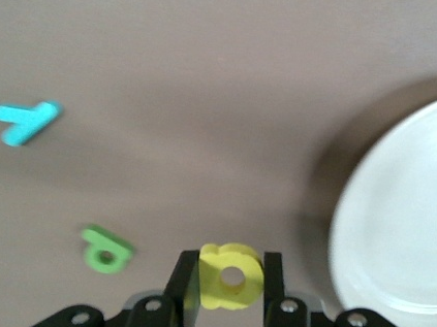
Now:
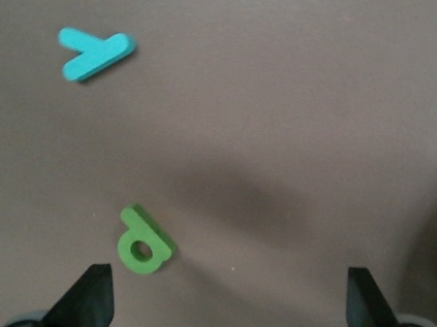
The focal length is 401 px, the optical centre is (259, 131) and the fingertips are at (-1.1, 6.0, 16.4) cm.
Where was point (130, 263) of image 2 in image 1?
[99, 268]
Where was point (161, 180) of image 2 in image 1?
[108, 202]
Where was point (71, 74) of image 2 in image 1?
[11, 140]
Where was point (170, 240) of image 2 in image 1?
[128, 244]
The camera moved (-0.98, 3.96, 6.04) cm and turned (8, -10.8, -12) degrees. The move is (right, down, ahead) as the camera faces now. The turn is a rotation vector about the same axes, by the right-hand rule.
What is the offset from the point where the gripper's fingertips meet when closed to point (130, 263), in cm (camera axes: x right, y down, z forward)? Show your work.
Match in image 1: (99, 268)
Lens distortion: small
With the camera's turn undone = (99, 268) rotated by (-8, 10.8, 12) degrees = (145, 294)
Shift in y = 294 − 263 = 31 px
Pixels from centre = 294 − 131 = 163 px
Depth = (focal length × move down − pixels from centre × move ahead) ÷ shift = (401 × 3.96 − 163 × 6.04) ÷ 31 = (1587.96 − 984.52) ÷ 31 = 603.44 ÷ 31 = 19.5 cm
Right of the camera = (x − centre x) × depth ÷ focal length = (130 − 259) × 19.5 ÷ 401 = -6.3 cm
Down from the camera = (y − centre y) × depth ÷ focal length = (263 − 131) × 19.5 ÷ 401 = 6.4 cm
Offset = (right, down, depth) − fingertips = (-6.3, 6.4, 19.5) − (-1.1, 6.0, 16.4) = (-5.2, 0.4, 3.1) cm
If I closed now, would that point be between the fingertips? no
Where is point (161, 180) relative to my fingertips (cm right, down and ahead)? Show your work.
Match in image 1: (108, 202)
Lens distortion: small
With the camera's turn undone = (108, 202) rotated by (-8, 10.8, 12) degrees = (169, 231)
Shift in y = 231 − 180 = 51 px
Pixels from centre = 231 − 131 = 100 px
Depth = (focal length × move down − pixels from centre × move ahead) ÷ shift = (401 × 3.96 − 100 × 6.04) ÷ 51 = (1587.96 − 604) ÷ 51 = 983.96 ÷ 51 = 19.3 cm
Right of the camera = (x − centre x) × depth ÷ focal length = (161 − 259) × 19.3 ÷ 401 = -4.7 cm
Down from the camera = (y − centre y) × depth ÷ focal length = (180 − 131) × 19.3 ÷ 401 = 2.4 cm
Offset = (right, down, depth) − fingertips = (-4.7, 2.4, 19.3) − (-1.1, 6.0, 16.4) = (-3.6, -3.6, 2.9) cm
If I closed now, would that point be between the fingertips? no
